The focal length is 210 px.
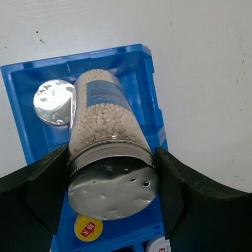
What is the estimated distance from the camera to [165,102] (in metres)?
0.446

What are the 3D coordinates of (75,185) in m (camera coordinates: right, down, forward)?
(-0.028, 0.033, 0.113)

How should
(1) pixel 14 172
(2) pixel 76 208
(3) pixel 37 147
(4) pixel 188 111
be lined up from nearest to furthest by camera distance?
(1) pixel 14 172 < (2) pixel 76 208 < (3) pixel 37 147 < (4) pixel 188 111

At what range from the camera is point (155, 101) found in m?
0.385

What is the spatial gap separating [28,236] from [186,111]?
1.384 feet

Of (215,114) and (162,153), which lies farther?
(215,114)

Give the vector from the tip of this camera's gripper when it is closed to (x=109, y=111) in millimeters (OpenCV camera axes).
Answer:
(-3, -29, 6)

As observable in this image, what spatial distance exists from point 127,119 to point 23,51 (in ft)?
1.066

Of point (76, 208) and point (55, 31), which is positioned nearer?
point (76, 208)

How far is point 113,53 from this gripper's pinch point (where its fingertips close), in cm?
19.9

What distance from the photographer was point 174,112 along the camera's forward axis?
1.484 feet

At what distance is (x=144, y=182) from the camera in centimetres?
11.9

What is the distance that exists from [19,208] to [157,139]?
272 millimetres

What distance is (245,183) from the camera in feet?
1.676

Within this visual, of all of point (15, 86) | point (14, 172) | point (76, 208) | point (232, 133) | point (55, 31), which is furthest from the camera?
point (232, 133)

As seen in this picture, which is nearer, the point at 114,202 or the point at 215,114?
the point at 114,202

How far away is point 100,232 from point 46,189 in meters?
0.168

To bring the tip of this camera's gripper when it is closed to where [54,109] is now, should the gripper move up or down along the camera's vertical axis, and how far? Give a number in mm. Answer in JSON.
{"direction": "up", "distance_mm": 41}

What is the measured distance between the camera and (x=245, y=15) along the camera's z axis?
47.0 centimetres

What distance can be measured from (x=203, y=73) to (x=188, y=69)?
38mm

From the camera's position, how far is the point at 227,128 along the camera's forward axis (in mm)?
485

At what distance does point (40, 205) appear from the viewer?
9.4 cm

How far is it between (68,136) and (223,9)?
43.2cm

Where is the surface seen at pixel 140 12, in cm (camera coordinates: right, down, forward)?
(3.0, -23.0, 41.8)

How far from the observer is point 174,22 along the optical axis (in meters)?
0.435

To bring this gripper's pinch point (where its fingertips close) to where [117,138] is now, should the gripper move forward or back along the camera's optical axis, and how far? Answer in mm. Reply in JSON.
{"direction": "back", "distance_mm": 24}

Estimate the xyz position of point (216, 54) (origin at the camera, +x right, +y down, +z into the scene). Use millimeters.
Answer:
(200, -159, 462)
